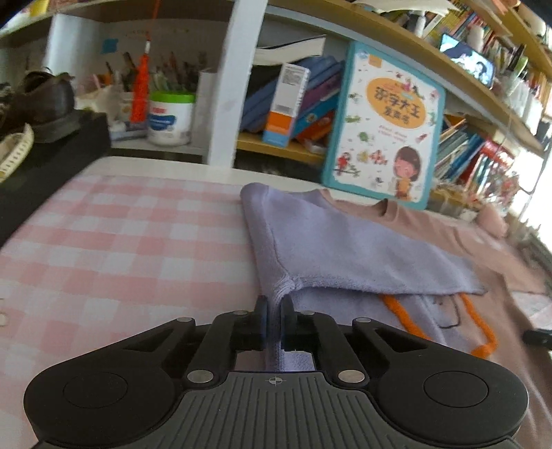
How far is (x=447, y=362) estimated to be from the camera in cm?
5.7

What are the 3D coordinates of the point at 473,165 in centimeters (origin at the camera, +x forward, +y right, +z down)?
(54.2, 54.6, -20.0)

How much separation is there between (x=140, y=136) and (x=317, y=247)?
407 mm

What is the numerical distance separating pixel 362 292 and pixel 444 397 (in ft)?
0.525

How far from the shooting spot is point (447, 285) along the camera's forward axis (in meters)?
0.239

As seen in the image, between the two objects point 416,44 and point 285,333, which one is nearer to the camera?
point 285,333

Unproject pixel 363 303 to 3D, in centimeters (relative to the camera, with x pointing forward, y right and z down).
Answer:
(19.2, 6.8, 5.1)

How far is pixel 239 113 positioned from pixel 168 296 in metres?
0.296

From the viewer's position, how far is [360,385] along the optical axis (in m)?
0.055

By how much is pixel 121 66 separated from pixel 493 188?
1031mm

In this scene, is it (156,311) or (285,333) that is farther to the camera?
(156,311)

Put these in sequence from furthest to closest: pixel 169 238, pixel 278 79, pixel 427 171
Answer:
pixel 427 171
pixel 278 79
pixel 169 238

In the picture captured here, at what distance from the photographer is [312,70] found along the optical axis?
0.403 m

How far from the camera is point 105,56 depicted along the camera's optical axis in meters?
0.450

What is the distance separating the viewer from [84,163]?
0.977 feet

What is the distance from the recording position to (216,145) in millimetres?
380

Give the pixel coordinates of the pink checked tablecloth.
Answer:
(121, 249)

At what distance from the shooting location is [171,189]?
0.303 meters
